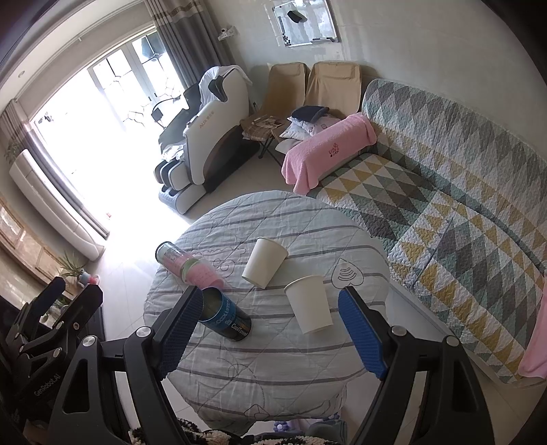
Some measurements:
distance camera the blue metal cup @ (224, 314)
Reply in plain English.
The blue metal cup @ (224, 314) sits about 311 millimetres away.
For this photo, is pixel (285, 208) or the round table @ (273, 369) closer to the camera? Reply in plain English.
The round table @ (273, 369) is in front.
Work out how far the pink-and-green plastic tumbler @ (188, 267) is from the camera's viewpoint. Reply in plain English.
Roughly 442 millimetres from the viewpoint.
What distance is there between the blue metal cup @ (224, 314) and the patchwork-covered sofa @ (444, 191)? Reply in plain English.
Roughly 1190 millimetres.
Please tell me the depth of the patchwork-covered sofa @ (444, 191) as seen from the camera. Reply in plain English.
It's roughly 826 millimetres from the lens.
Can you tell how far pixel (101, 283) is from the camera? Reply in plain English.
It's about 1704 millimetres away.
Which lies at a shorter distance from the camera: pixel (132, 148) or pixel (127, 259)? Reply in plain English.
pixel (127, 259)
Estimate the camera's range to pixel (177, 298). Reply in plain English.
About 469 millimetres.
